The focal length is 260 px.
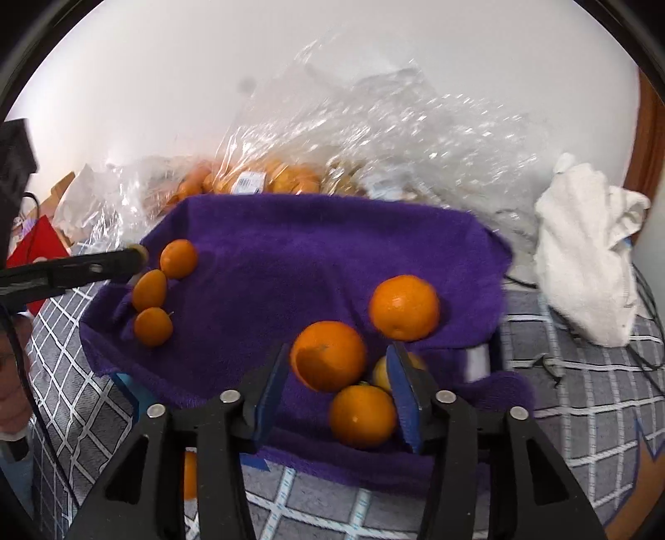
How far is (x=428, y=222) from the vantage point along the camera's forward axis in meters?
0.212

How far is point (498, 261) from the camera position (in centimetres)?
19.6

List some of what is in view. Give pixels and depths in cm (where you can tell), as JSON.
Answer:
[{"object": "yellowish fruit", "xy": [384, 371]}, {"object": "large orange", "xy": [328, 355], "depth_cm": 13.0}]

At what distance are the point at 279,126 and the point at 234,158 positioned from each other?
3.18 inches

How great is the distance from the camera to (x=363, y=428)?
0.105 m

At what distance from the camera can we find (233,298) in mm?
195

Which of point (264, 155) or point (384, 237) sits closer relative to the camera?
point (384, 237)

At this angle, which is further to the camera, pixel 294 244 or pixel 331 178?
pixel 331 178

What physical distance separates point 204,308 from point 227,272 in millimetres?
42

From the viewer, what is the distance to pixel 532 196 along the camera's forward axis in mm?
241

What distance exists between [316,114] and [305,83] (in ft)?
0.170

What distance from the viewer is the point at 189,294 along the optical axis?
201 millimetres

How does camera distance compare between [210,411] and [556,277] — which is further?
[556,277]

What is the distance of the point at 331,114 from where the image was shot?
28.5 centimetres

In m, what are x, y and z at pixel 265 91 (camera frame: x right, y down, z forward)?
(-0.101, -0.267, 0.273)

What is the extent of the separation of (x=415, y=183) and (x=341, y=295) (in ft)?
0.484

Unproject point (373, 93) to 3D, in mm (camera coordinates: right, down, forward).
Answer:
(45, -245, 262)

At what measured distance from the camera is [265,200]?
247mm
